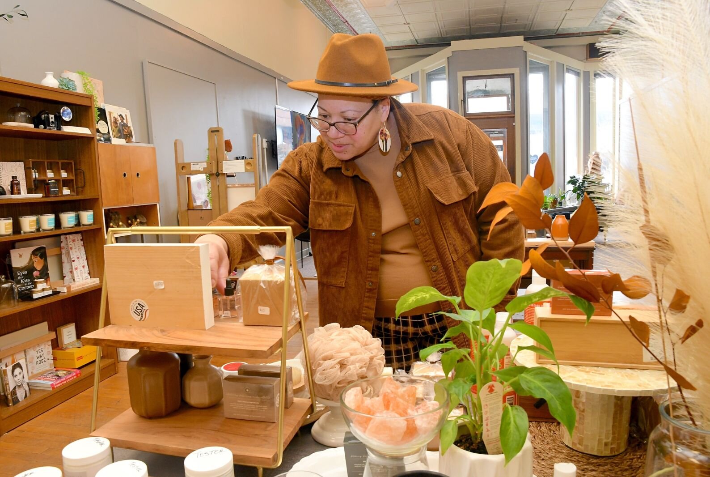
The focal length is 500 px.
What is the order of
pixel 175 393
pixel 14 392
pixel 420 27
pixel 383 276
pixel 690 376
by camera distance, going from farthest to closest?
pixel 420 27
pixel 14 392
pixel 383 276
pixel 175 393
pixel 690 376

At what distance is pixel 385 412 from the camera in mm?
648

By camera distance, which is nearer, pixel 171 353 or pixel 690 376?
pixel 690 376

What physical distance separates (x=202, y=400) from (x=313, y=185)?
863 millimetres

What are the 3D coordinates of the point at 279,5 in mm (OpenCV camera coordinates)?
(-1144, -3514, 7531)

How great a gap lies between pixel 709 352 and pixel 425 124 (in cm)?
139

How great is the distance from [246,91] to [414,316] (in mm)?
5715

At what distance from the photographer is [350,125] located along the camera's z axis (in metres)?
1.56

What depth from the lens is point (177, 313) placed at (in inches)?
39.7

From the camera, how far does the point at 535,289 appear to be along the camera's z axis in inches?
55.5

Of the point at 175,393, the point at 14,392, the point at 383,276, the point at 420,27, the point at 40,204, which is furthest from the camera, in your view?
the point at 420,27

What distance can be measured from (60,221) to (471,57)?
27.8ft

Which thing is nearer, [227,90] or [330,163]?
[330,163]

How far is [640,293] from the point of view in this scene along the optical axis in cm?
55

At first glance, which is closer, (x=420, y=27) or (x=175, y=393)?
(x=175, y=393)

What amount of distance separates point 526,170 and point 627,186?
33.5 ft

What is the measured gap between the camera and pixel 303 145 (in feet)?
6.17

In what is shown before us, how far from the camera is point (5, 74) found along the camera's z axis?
3.29 m

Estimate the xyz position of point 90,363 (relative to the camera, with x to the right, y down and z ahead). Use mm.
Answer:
(-2039, 962, 3852)

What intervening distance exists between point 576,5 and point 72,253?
341 inches

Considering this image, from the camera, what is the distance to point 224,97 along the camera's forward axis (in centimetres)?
607

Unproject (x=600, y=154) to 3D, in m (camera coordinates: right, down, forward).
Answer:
(0.32, -0.11, 0.64)

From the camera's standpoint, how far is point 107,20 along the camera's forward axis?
164 inches
